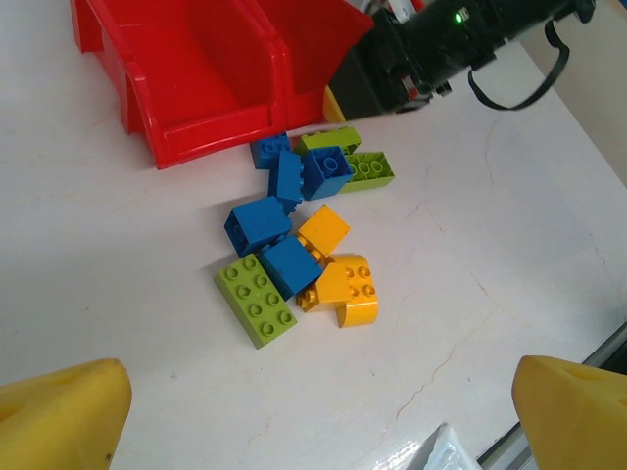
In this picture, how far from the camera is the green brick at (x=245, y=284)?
About 27.8 cm

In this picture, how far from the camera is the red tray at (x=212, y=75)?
About 37.0 cm

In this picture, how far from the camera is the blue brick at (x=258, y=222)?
About 29.4 cm

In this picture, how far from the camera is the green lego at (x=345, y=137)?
About 37.0 cm

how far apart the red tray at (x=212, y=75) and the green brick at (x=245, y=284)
About 21.5 cm

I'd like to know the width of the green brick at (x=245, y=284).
About 3.5 cm

